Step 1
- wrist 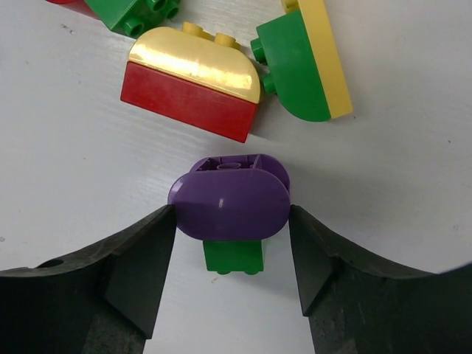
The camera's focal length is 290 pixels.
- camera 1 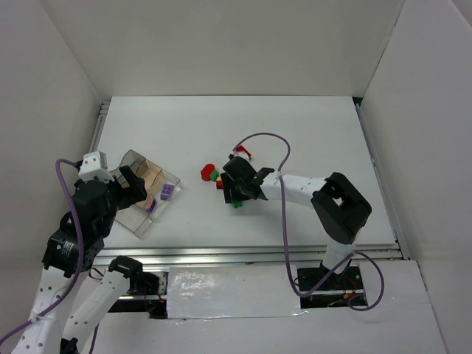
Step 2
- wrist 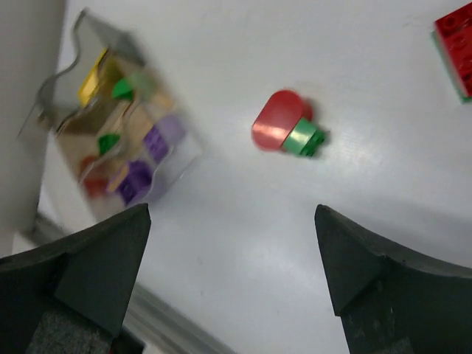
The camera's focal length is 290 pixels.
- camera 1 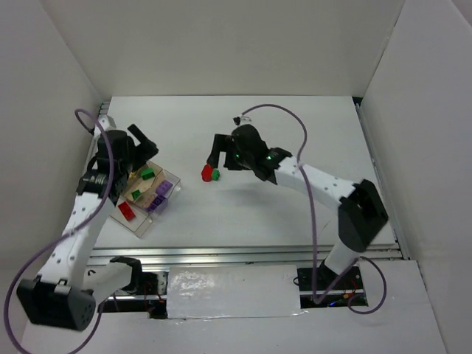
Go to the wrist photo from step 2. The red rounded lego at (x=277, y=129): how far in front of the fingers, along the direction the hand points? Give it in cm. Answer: 13.0 cm.
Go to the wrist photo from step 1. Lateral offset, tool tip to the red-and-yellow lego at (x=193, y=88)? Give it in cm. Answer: 1.6 cm left, approximately.
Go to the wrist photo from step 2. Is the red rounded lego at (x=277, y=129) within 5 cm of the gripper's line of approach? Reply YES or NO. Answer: NO
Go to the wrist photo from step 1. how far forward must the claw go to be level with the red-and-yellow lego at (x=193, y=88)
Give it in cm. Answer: About 3.0 cm along the axis.
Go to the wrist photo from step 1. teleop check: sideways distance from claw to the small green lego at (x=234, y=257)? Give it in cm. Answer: Something like 0.2 cm right.
